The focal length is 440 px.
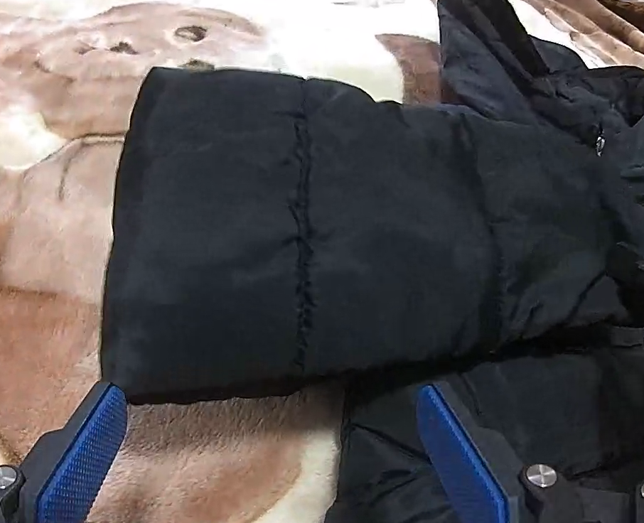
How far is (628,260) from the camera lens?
199 mm

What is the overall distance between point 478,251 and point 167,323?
140mm

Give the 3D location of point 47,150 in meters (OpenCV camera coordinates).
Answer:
(-0.197, -0.083, 0.268)

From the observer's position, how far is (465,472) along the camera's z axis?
0.09 m

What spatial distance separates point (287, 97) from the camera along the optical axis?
0.19m

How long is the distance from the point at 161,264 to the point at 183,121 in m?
0.07

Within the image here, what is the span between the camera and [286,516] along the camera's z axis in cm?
17.8

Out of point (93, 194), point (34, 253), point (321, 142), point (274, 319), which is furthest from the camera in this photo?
point (93, 194)

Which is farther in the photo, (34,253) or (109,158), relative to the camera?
(109,158)

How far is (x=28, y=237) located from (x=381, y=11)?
51.5 centimetres

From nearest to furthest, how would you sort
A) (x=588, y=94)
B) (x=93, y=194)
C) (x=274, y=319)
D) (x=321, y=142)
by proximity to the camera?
(x=274, y=319) → (x=321, y=142) → (x=93, y=194) → (x=588, y=94)

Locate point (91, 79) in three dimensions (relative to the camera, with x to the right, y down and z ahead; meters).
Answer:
(-0.190, -0.155, 0.309)

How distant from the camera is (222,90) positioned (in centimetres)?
18.7

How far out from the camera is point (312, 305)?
0.17 m

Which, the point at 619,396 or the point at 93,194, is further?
the point at 93,194

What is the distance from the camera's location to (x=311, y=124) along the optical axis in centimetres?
19.0

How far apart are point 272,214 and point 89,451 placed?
11.1 centimetres

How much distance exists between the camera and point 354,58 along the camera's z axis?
1.352ft

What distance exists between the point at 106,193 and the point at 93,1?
1.135ft

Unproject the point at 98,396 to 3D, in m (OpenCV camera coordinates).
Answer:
(-0.057, 0.035, 0.098)

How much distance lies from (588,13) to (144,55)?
109.7cm

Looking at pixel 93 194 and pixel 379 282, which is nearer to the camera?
pixel 379 282

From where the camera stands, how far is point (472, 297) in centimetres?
19.3
